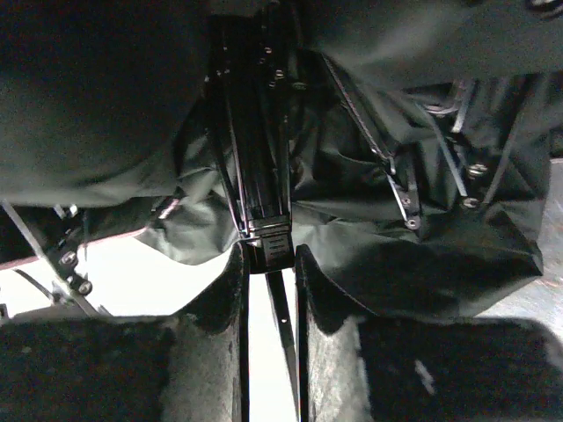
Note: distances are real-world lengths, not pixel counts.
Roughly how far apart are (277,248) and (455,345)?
9.4 centimetres

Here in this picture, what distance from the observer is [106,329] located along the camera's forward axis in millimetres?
34

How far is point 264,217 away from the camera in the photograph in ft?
0.414

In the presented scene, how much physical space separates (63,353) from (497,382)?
0.131 ft

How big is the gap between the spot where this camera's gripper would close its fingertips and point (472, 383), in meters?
0.121

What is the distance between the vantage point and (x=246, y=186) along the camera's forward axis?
0.124 metres

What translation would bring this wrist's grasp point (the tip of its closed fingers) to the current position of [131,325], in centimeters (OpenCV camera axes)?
(-1.3, -0.6, -11.5)

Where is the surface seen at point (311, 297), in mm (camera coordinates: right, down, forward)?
(8, 22, 89)

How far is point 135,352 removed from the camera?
3.2 cm

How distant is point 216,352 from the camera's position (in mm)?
33

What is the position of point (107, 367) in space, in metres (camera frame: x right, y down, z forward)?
(-0.016, 0.014, 0.031)

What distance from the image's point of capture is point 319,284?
0.099 metres

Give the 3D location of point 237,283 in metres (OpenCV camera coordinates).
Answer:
(-0.012, 0.020, 0.099)

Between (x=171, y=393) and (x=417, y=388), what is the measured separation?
22 millimetres

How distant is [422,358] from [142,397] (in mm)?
25

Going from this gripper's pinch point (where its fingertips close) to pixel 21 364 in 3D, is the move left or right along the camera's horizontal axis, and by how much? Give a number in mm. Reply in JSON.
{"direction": "left", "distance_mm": 22}

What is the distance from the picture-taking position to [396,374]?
0.031m

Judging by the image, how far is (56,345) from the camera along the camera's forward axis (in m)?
0.033

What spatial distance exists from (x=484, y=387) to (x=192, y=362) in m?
0.027

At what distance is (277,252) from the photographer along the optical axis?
0.407 ft
